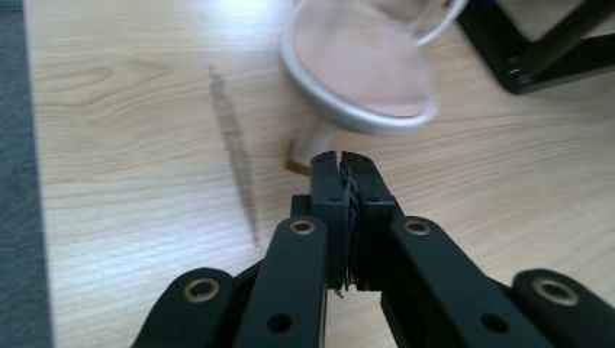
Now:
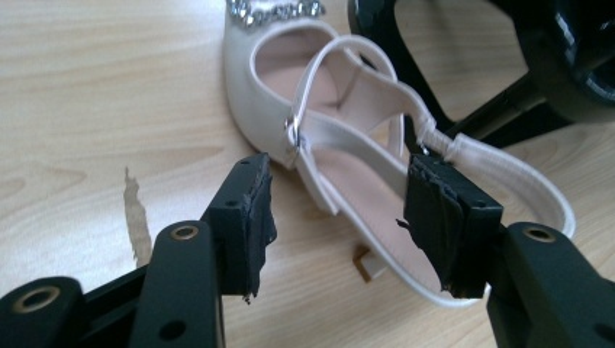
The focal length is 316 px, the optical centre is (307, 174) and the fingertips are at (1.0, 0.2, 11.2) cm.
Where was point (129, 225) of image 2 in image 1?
[218, 118]
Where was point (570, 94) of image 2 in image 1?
out of view
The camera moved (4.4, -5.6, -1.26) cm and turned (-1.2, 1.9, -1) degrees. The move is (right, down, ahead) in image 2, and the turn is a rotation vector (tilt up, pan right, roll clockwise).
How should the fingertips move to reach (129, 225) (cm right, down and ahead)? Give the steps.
Match in image 1: (218, 118)
Lens distortion: small
With the camera's turn undone = (218, 118) rotated by (1.2, -1.9, 1) degrees = (207, 109)
Parallax in y = 109 - 225 = -116 px
Pixels from centre = 109 - 174 = -65 px
Depth = (focal length · move down - pixels from centre · move ahead) / parallax = (316 · (-5.6) - (-65) · (-1.26)) / (-116) = (-1769.6 - 81.9) / (-116) = -1851.5 / (-116) = 16.0 cm
Right of the camera = (x - centre x) · depth / focal length = (129 - 307) · 16.0 / 316 = -9.0 cm
Down from the camera = (y - centre y) · depth / focal length = (225 - 174) · 16.0 / 316 = 2.6 cm
From the fingertips = (right, down, depth) - fingertips = (-9.0, 2.6, 16.0) - (1.0, 0.2, 11.2) = (-10.0, 2.4, 4.8) cm
Between the fingers? no
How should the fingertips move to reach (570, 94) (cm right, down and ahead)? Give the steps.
Match in image 1: out of view, so can't triangulate
Depth by eye ≈ 14.5 cm
Right of the camera = (x - centre x) · depth / focal length = (570 - 307) · 14.5 / 316 = 12.1 cm
Down from the camera = (y - centre y) · depth / focal length = (94 - 174) · 14.5 / 316 = -3.7 cm
From the fingertips = (right, down, depth) - fingertips = (12.1, -3.7, 14.5) - (1.0, 0.2, 11.2) = (11.1, -3.9, 3.3) cm
Between the fingers? no
